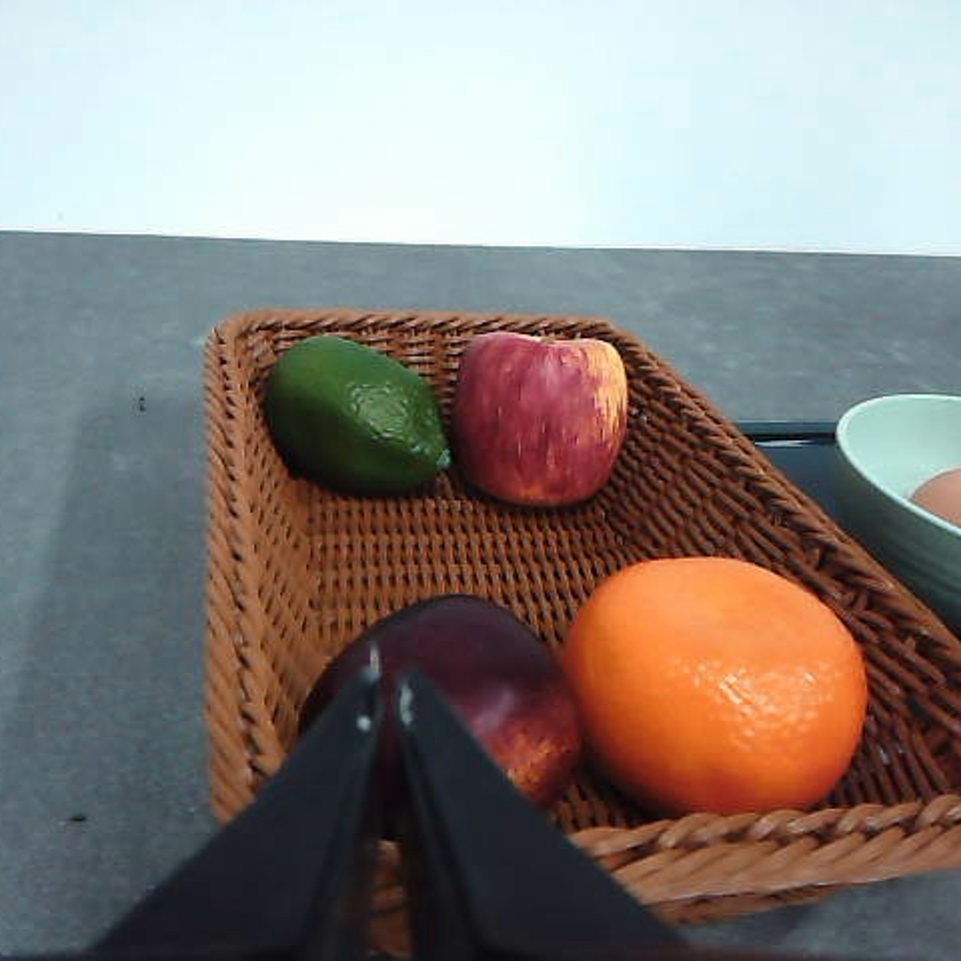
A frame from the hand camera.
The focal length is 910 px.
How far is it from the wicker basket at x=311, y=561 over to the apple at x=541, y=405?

It's about 104 mm.

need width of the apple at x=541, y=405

The apple at x=541, y=405: about 67 mm.

